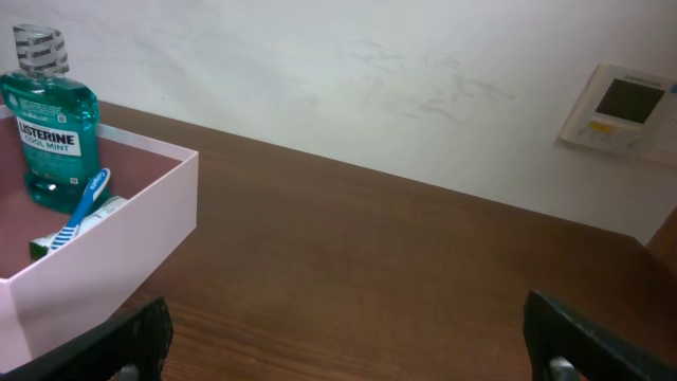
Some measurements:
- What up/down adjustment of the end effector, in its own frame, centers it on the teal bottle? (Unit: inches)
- 0.6 inches up
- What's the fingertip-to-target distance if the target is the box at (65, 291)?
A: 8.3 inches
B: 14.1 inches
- A
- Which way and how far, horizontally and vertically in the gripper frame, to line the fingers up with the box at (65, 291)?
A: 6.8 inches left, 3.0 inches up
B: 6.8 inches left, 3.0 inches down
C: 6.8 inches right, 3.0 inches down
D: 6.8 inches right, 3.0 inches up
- B
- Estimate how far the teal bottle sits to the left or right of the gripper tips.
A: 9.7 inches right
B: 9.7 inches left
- B
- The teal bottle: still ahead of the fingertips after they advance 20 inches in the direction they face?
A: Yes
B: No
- B
